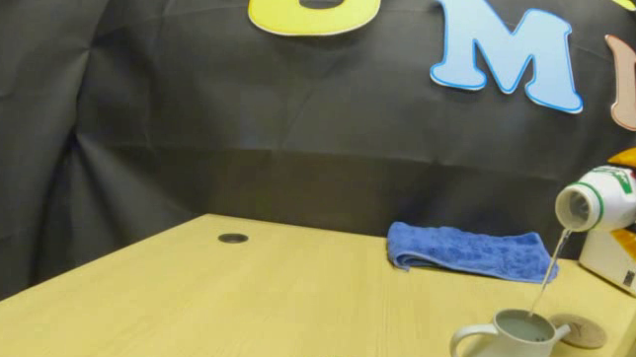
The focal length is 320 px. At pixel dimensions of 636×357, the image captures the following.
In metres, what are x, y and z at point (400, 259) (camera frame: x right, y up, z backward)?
(0.146, -0.160, -0.519)

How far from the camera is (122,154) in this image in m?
0.696

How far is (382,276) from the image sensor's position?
463 millimetres

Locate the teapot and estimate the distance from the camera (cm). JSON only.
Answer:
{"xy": [505, 353], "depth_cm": 18.2}

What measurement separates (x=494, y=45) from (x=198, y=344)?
33.14 inches

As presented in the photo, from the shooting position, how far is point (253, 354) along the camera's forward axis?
0.244 metres

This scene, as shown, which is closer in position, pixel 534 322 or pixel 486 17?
pixel 534 322

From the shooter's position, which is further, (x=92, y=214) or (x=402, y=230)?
(x=92, y=214)

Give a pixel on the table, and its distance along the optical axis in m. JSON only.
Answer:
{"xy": [161, 328], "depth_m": 0.262}

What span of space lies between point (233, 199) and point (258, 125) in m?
0.207

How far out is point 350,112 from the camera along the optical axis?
0.664 meters

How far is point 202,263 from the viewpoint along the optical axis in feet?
1.481

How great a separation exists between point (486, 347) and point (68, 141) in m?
0.985

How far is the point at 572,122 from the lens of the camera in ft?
1.848

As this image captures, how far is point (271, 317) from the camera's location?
31.8 cm

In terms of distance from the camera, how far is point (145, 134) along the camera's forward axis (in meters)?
0.689

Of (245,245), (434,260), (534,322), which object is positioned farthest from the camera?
(245,245)

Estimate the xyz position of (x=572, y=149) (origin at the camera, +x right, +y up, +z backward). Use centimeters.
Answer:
(60.5, 11.1, -56.7)

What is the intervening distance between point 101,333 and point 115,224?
57.7cm
